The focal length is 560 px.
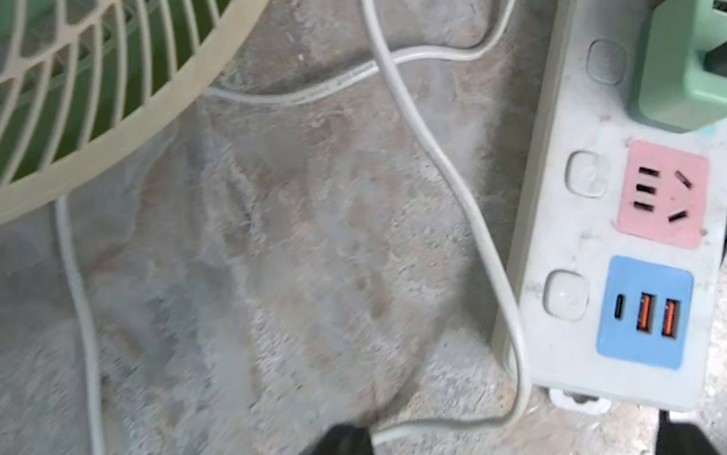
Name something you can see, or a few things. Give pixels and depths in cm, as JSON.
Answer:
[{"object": "green adapter", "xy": [695, 48], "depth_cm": 14.5}, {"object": "power strip", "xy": [587, 110], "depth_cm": 18.8}]

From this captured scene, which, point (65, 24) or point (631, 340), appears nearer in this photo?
point (65, 24)

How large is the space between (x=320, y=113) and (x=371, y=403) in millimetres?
105

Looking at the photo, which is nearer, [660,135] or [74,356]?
[660,135]

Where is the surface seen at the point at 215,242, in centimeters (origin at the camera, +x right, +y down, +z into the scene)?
(-5.1, 0.3, 23.1)

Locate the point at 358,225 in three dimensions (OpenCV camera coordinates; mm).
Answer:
(0, -2, 226)

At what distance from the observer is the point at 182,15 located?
0.18 metres

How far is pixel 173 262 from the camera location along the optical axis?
23.2cm

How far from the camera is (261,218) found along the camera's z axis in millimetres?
229

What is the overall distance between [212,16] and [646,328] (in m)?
0.18

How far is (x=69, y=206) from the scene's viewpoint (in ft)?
0.77

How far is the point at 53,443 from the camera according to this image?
9.37 inches

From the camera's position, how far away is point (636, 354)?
0.19 metres

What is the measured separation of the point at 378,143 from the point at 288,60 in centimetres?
4.6

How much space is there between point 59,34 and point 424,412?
0.539 feet

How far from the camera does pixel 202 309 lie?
232mm

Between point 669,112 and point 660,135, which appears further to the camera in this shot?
point 660,135

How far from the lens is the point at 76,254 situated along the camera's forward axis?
235 mm
